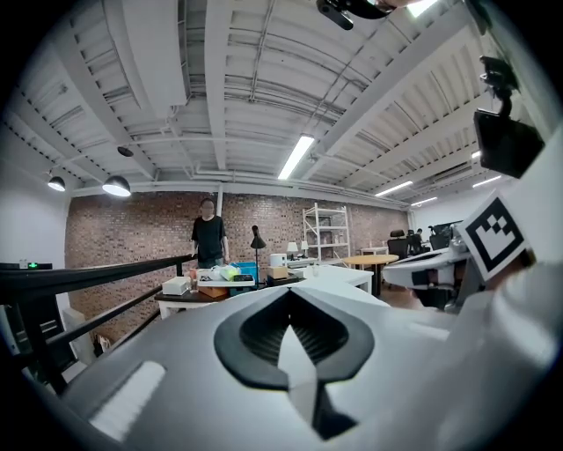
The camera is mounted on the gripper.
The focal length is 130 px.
Between the person at (209,233) and the surface at (191,195), the one that lies farther from the camera is the surface at (191,195).
Of the surface at (266,103) and the surface at (279,207), nearest the camera position is the surface at (266,103).
The distance between the camera and the surface at (293,106) comes out to 1.57 m.
The range from the camera to the surface at (383,162) is 2.57 m.
Relative to the camera, the surface at (376,187) sits at a depth of 4.36 m.
From the viewpoint of this photo, the surface at (185,213) is 2.68 m away.
Between the person at (209,233) and the surface at (293,106), the distance is 2.20 m.
